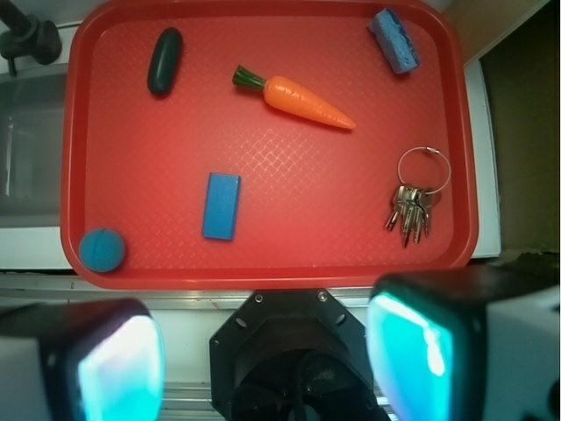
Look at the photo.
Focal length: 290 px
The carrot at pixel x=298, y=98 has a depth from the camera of 0.272 m.
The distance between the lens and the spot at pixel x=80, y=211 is 0.277 m.
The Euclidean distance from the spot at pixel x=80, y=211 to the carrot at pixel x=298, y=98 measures 0.239 m.
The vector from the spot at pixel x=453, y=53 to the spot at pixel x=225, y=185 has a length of 0.275 m.
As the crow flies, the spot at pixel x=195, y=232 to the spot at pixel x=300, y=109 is 0.156 m.
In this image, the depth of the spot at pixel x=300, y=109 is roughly 0.276 m.
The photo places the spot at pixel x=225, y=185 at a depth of 0.276 m.
